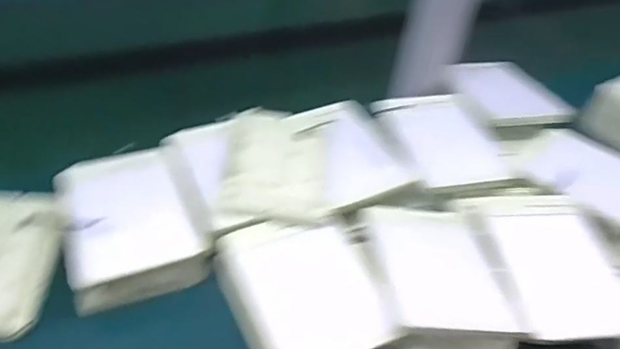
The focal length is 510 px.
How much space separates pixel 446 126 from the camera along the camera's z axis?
0.554 metres

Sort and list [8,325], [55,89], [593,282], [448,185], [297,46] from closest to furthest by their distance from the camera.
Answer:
[8,325], [593,282], [448,185], [55,89], [297,46]

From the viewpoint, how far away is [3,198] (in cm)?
45.2

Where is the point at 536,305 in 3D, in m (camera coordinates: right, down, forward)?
(0.181, 0.105, 0.424)

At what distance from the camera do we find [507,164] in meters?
0.524

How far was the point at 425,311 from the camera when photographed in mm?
391

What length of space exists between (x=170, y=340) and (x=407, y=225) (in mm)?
224

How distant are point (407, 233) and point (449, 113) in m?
0.177

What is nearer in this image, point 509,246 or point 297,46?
point 509,246

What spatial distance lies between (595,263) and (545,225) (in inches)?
1.95

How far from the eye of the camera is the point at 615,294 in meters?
0.448

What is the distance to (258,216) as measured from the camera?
433 mm

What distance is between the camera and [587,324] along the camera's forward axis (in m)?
0.425

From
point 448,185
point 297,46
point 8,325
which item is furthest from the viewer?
point 297,46

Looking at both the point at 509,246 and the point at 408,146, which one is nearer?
the point at 509,246

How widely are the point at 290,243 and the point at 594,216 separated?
283 mm

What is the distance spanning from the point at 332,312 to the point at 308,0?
68.8 centimetres

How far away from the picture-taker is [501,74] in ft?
2.124

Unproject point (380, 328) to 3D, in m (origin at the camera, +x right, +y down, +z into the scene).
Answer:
(0.051, 0.112, 0.378)

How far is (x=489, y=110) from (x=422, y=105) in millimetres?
74

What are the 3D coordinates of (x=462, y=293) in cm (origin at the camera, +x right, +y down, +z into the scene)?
(12.1, 9.5, 41.7)

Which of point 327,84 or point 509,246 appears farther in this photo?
point 327,84

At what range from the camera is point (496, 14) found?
93.8 cm
